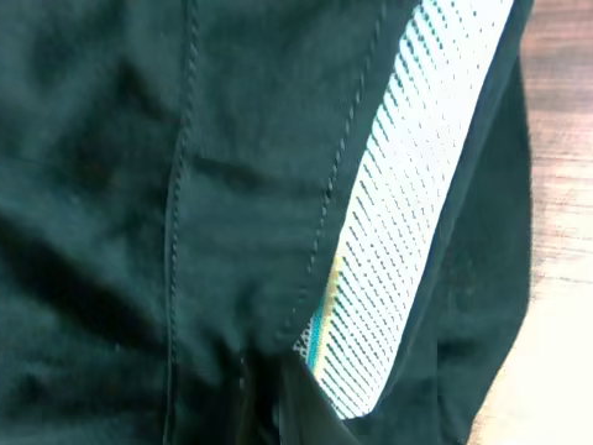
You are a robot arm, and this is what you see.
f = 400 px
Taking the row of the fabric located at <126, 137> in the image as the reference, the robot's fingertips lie below it.
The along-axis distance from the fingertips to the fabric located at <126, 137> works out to 0.041 metres.
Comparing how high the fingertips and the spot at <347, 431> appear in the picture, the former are higher.
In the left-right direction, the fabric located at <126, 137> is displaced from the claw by 0.042 metres left.
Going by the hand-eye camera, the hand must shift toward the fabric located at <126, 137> up.
